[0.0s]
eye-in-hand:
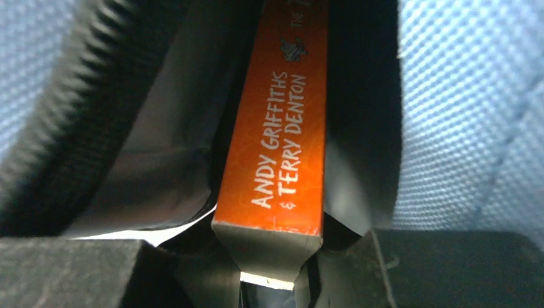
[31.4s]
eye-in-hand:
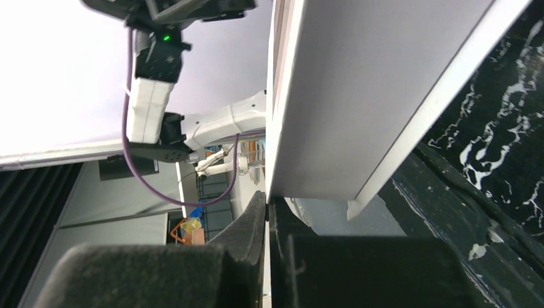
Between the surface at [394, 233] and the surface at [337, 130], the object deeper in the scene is the surface at [394, 233].
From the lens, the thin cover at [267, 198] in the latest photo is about 12.4cm away.
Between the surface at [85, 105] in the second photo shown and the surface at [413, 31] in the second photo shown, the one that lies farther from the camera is the surface at [85, 105] in the second photo shown.
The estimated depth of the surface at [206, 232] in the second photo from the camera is 261.3cm.
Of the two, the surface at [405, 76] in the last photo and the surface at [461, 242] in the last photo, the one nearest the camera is the surface at [405, 76] in the last photo.
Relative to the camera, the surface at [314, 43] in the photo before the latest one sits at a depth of 8.6cm.
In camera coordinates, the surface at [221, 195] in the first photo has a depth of 6.9cm.
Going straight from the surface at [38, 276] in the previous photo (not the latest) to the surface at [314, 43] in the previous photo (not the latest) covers 8.3cm.
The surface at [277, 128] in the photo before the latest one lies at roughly 7.1cm from the camera.
